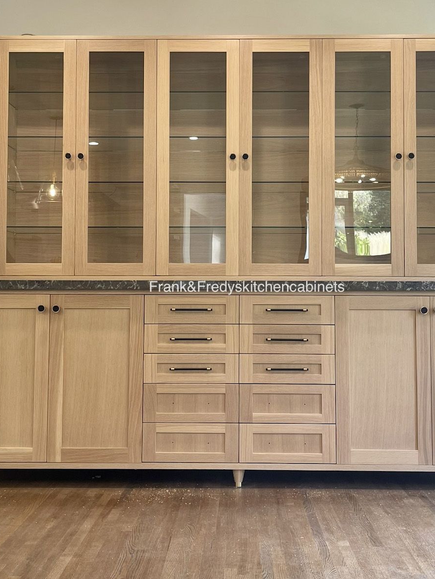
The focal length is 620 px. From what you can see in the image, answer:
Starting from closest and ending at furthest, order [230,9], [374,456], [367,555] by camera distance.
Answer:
[367,555] → [374,456] → [230,9]

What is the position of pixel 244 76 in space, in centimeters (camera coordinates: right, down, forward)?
(13, -104, 298)

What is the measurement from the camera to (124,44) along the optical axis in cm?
299

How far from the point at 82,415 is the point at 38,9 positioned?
7.42 feet

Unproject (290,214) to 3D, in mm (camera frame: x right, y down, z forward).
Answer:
(357, -365, 3012)

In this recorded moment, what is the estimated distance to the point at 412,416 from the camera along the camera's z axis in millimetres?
2827

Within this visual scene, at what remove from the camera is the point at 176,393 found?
2.87 meters

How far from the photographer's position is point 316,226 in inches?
118

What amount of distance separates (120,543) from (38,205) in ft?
5.35

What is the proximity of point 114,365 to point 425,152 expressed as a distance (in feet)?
5.88

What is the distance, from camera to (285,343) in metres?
2.87

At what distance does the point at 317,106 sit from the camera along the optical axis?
2.98 m

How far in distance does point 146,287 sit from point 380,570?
4.92ft

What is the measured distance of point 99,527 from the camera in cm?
241

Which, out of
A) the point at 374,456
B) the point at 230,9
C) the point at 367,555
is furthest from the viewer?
the point at 230,9

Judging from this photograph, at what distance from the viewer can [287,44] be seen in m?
2.96

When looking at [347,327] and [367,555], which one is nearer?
[367,555]

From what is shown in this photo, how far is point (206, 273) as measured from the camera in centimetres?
299

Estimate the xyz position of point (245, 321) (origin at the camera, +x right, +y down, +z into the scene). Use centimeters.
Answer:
(13, 15, 288)

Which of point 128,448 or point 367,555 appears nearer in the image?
point 367,555

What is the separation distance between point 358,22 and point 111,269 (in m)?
1.94

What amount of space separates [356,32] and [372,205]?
109 cm

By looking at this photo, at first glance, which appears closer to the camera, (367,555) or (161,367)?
(367,555)
